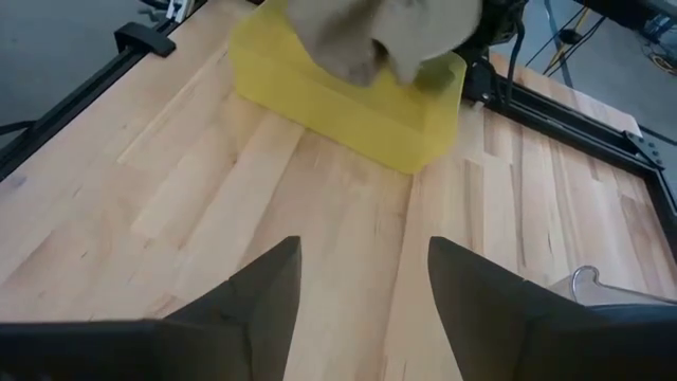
the bin seen at 349,101 depth from viewpoint (cm): 34.5
est. distance the spot at pixel 194,191 to the spot at pixel 165,40 (cm): 21.0
the spot at pixel 153,46 z-depth (cm): 38.9
the spot at pixel 625,139 to the bin seen at 349,101 straight line (cm): 51.4
the spot at pixel 107,303 depth estimate (cm): 24.5
